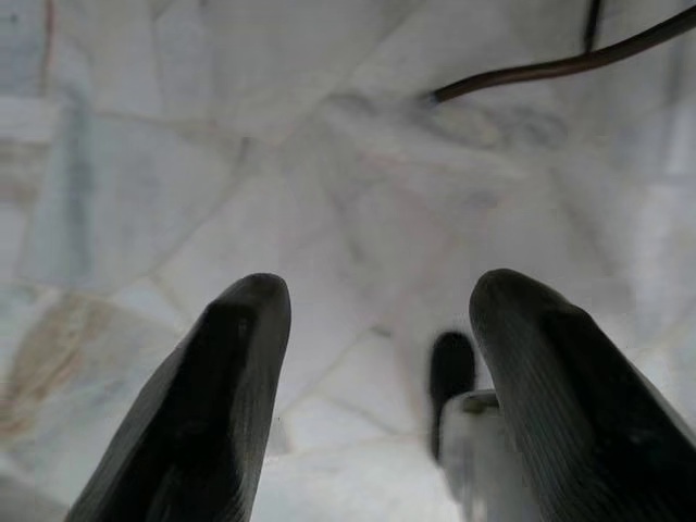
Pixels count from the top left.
- From the camera, how far is pixel (x=108, y=147), in cm? Tell me briefly.
- Depth: 82.0 centimeters.
- Checking: how far is pixel (x=312, y=440) from my camera right now, in cm? Answer in a sentence.
- It's about 68.1 centimeters away.
- Check: pixel (x=246, y=28) nearer than 180 centimeters to camera?
- yes
- How far from pixel (x=246, y=28) is pixel (x=108, y=147), in cm? Answer in a sentence.
- That's roughly 34.1 centimeters.
- Could you estimate how far pixel (x=412, y=493) is from the camera, in cm? Answer in a sentence.
- It's 65.7 centimeters away.
- Estimate the distance from the camera to pixel (x=365, y=122). Report lengths in cm. Tell me briefly.
- 76.6 centimeters or so.
